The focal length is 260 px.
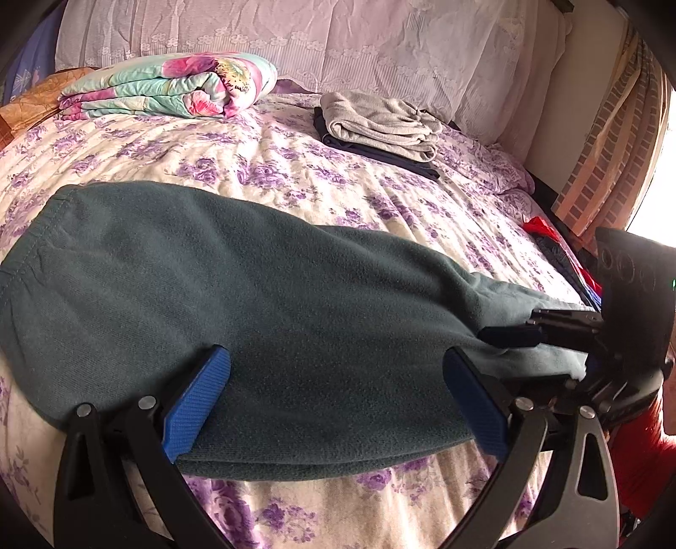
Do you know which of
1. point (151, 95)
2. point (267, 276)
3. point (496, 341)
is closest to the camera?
point (267, 276)

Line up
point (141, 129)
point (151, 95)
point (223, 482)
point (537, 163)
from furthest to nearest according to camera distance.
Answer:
point (537, 163) → point (151, 95) → point (141, 129) → point (223, 482)

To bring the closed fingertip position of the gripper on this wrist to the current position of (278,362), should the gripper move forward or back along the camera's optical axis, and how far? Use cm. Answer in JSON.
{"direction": "back", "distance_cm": 2.3}

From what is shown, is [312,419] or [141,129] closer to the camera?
[312,419]

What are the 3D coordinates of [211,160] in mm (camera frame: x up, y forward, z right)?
(110, 207, -117)

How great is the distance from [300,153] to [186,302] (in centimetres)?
29.4

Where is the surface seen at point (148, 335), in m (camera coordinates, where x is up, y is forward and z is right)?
(-0.023, 0.082, -0.074)

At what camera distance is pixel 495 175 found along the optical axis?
0.706 metres

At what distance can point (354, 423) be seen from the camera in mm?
94

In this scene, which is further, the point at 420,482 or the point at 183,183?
the point at 183,183

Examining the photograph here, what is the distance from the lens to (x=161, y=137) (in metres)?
0.238

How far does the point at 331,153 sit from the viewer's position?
380 millimetres

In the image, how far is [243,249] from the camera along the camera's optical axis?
12.7cm

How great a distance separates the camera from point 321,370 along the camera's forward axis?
11.0cm

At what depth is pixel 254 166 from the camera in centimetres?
25.8

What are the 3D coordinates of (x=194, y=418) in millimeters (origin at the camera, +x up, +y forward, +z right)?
(-48, 69, -48)

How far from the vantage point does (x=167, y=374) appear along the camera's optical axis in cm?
8.0

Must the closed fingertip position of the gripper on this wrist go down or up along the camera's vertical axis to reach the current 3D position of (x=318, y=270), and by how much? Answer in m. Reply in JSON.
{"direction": "up", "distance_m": 0.039}

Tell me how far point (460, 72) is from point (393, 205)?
28.46 inches

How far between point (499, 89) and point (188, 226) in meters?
1.067

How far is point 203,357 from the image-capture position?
0.288 ft

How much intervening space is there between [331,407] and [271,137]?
1.198ft

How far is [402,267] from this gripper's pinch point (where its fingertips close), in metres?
0.076

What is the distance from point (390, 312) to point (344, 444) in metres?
0.079

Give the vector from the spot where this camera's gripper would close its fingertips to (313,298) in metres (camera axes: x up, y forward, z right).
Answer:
(0.024, 0.001, -0.011)

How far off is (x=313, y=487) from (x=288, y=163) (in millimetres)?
318

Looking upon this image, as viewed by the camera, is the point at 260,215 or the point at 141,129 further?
the point at 141,129
